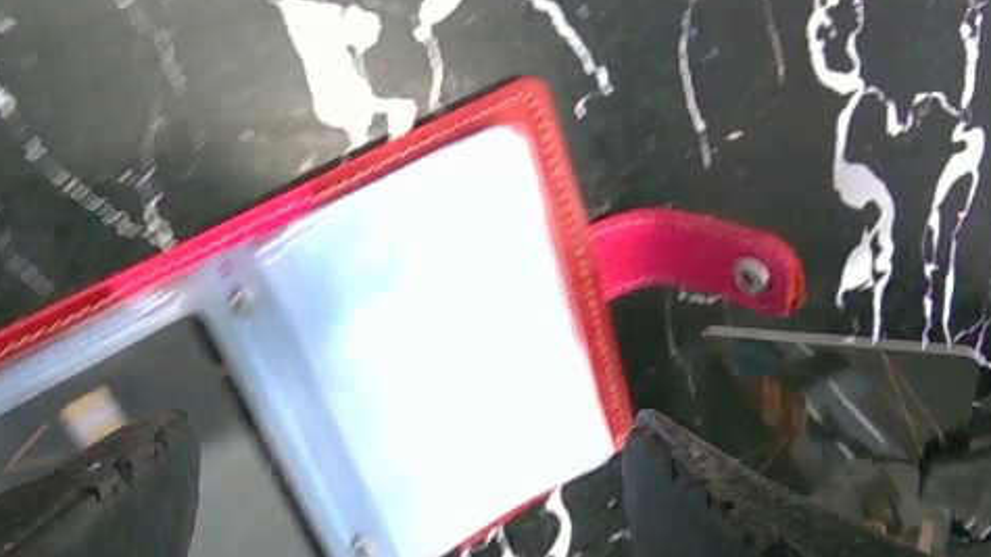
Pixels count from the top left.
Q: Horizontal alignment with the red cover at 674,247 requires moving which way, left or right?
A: Right.
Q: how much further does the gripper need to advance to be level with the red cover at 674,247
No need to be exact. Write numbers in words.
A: Seven centimetres.
